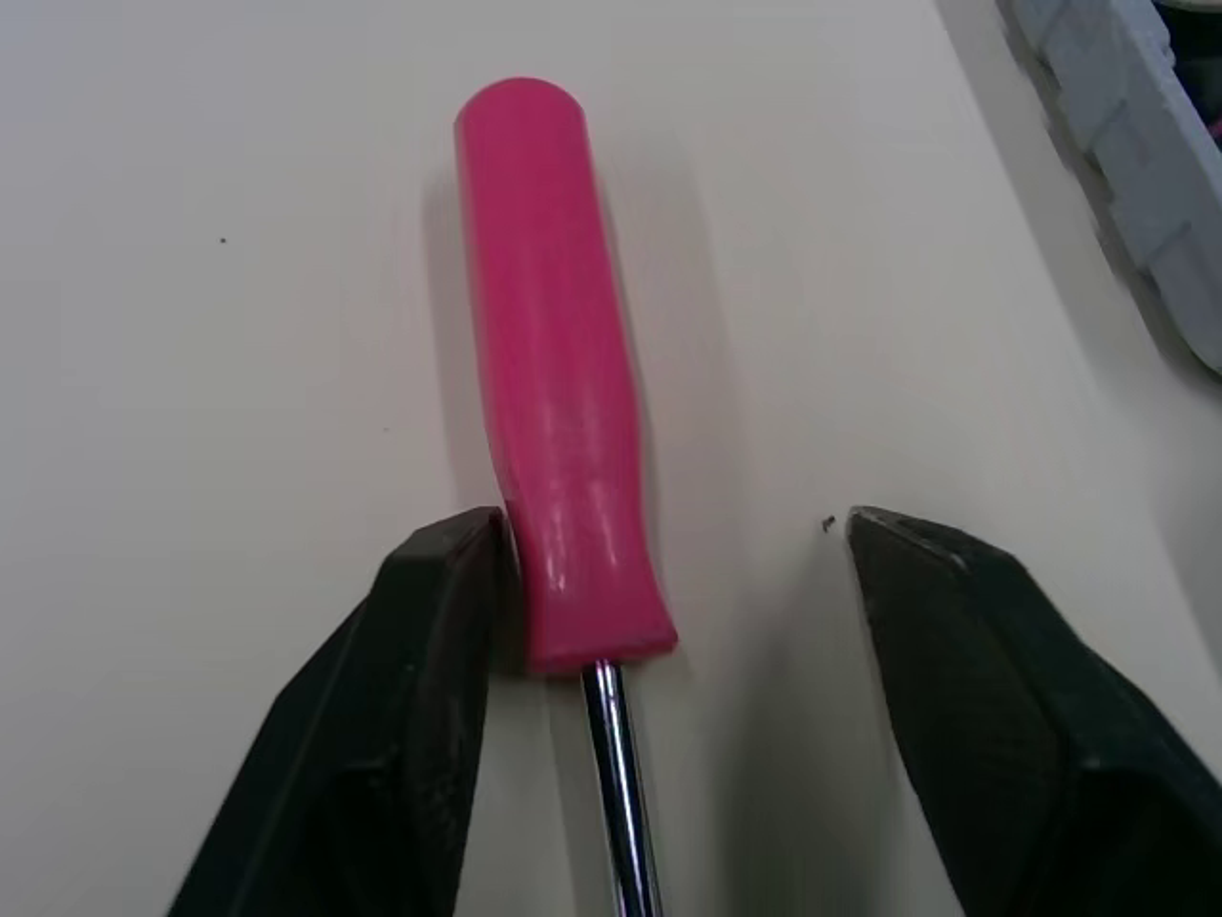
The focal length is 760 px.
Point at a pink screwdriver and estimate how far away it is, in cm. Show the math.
Position in the image: (554, 419)
Edge pixels: (509, 510), (641, 487)
Apparent span = sqrt((641 - 509)**2 + (510 - 487)**2) = 134 px
True span ~ 1.7 cm
Depth = focal length * true span / apparent span = 760 * 1.7 / 134 = 9.6 cm
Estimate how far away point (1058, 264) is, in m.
0.121
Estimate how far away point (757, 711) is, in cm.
9.4
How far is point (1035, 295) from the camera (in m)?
0.118
